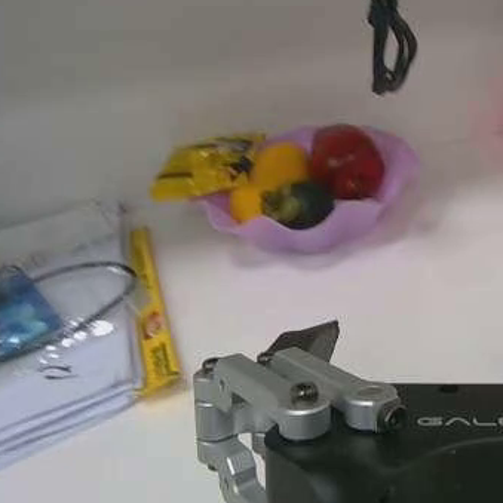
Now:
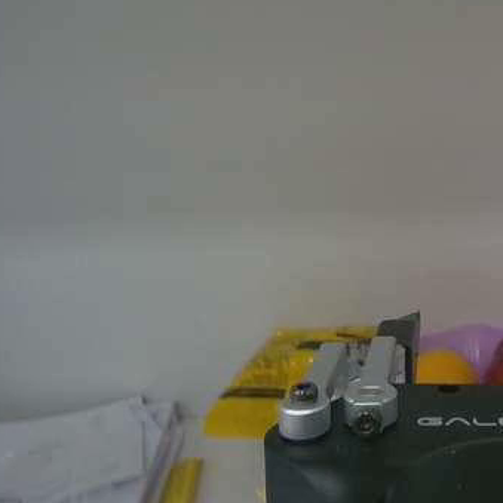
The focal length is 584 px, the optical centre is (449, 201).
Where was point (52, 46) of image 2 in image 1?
out of view
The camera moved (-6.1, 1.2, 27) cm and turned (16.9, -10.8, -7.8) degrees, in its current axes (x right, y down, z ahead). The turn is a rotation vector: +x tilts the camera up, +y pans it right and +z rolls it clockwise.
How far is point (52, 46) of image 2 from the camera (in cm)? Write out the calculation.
Same point in image 1: out of view, so can't triangulate
Estimated depth ~ 38.7 cm
